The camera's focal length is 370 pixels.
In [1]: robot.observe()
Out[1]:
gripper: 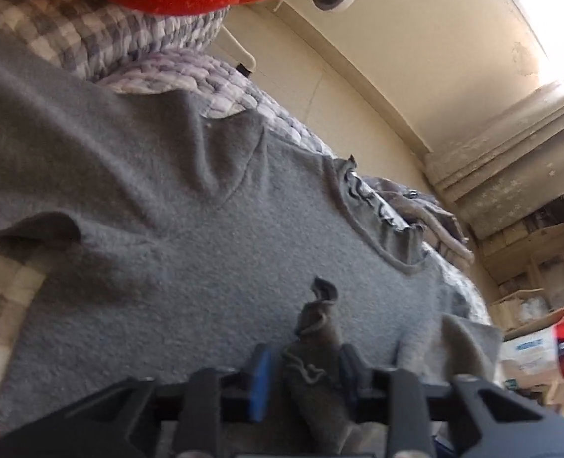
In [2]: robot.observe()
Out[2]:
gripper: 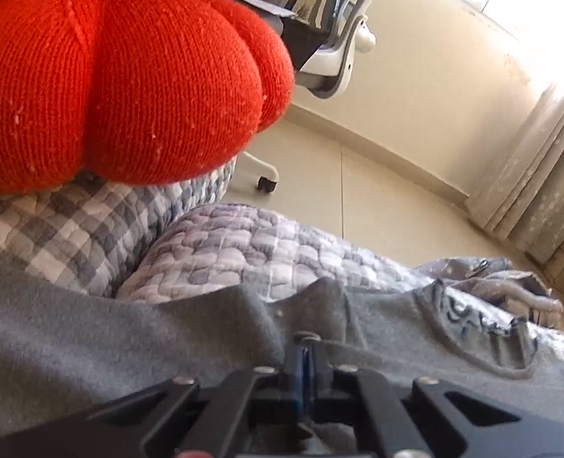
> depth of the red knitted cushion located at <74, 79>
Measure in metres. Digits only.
0.15
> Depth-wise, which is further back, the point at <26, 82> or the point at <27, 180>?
point at <27, 180>
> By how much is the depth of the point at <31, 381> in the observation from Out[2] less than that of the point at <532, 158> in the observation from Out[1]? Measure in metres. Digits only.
1.65
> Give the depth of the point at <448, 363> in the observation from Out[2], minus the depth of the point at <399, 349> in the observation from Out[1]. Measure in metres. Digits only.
-0.04
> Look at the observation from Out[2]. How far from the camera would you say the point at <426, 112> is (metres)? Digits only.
1.87
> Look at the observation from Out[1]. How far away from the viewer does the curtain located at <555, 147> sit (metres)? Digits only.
1.66
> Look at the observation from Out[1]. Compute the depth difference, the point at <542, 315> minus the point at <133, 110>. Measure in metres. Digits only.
1.41
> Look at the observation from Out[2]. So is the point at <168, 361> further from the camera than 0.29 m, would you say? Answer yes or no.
no
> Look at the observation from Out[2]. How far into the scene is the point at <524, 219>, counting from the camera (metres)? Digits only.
1.82
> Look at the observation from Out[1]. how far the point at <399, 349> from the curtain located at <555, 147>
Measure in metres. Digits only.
2.12
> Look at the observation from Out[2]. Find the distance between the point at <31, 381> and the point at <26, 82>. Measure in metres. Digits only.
0.13
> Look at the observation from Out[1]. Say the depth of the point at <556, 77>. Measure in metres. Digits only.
1.55
